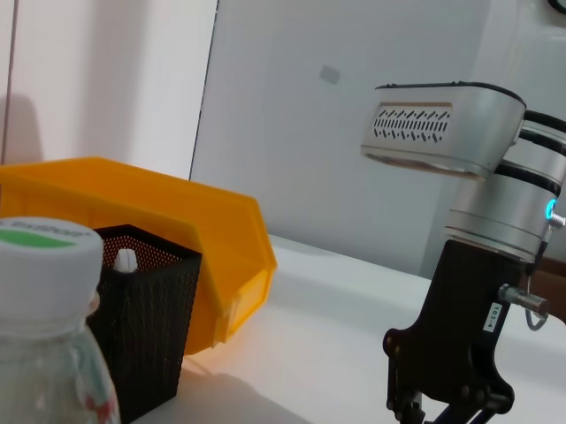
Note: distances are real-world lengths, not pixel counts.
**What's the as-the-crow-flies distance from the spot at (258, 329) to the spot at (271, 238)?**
As the crow flies, the spot at (258, 329) to the spot at (271, 238) is 13.2 inches.

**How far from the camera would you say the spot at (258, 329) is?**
The camera is separated from the spot at (258, 329) by 20.6 inches.

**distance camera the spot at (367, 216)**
The photo places the spot at (367, 216) at a depth of 33.7 inches.

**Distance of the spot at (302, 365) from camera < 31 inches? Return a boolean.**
True

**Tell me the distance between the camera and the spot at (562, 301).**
The scene depth at the spot at (562, 301) is 92.2 inches.

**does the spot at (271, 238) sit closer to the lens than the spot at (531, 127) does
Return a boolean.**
False

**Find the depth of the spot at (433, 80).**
The depth of the spot at (433, 80) is 31.3 inches.

